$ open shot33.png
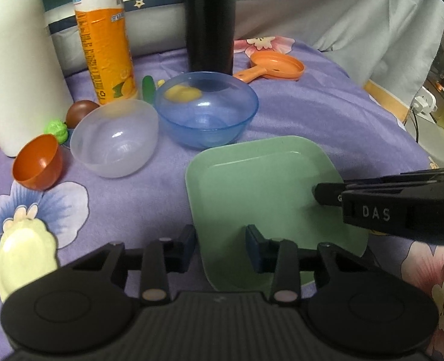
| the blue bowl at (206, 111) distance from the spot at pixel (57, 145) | 17.7 cm |
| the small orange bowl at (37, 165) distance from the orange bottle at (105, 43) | 15.3 cm |
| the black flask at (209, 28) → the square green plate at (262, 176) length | 18.8 cm |
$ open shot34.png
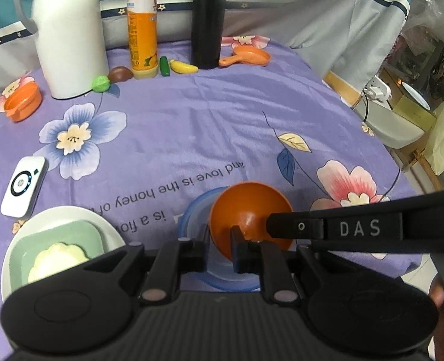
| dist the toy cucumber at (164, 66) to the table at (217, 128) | 20.3 cm |
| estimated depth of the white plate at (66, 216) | 20.9 cm |
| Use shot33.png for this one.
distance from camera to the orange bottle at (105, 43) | 17.6 cm |
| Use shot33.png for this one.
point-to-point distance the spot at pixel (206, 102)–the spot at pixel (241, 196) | 14.1 cm |
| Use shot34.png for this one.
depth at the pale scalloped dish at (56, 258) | 18.3 cm |
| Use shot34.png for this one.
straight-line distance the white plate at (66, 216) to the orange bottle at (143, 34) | 31.9 cm |
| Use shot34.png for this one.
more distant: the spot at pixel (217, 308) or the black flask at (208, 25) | The black flask at (208, 25) |
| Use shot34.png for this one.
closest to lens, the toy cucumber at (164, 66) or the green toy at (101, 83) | The green toy |
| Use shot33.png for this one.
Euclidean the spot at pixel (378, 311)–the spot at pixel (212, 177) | 17.2 cm |
